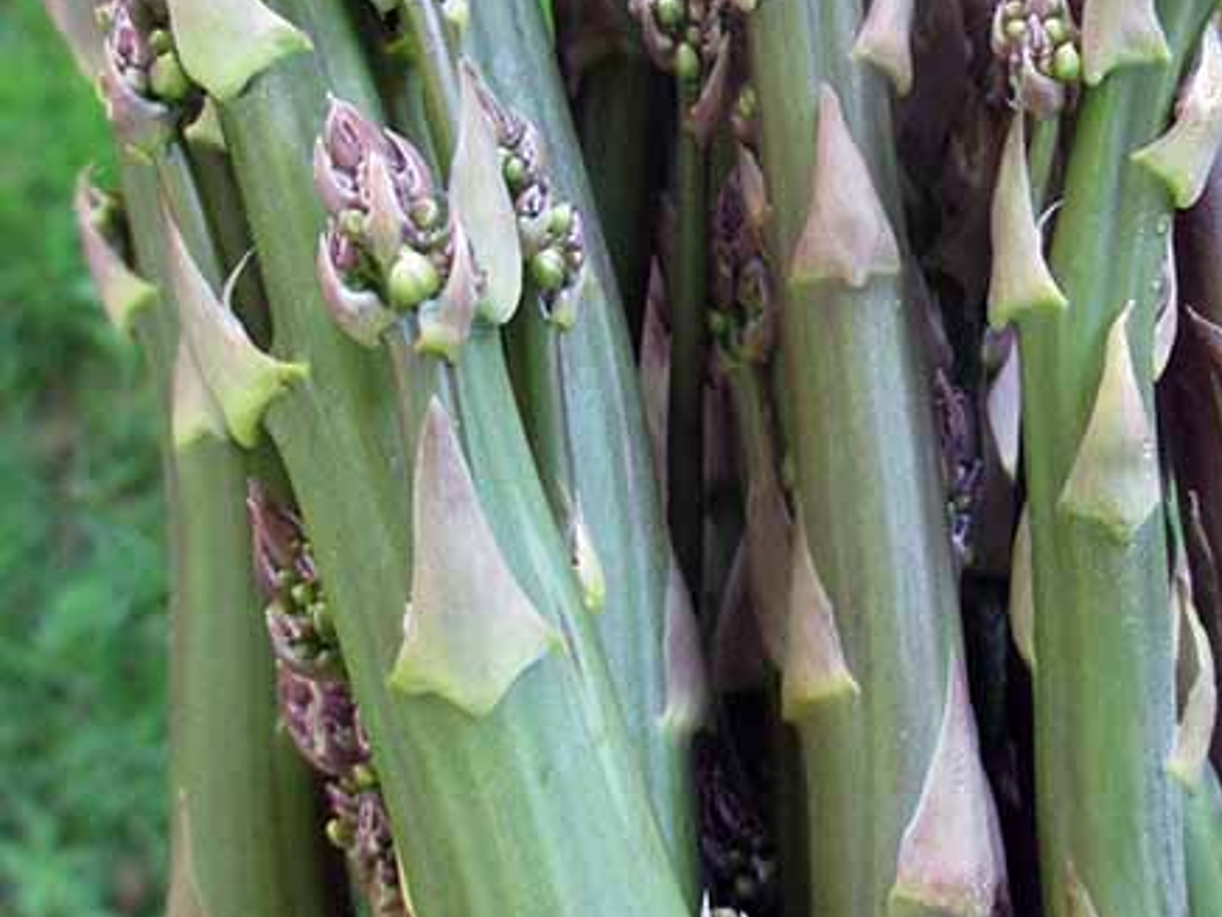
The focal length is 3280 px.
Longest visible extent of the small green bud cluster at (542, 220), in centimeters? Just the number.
2.1
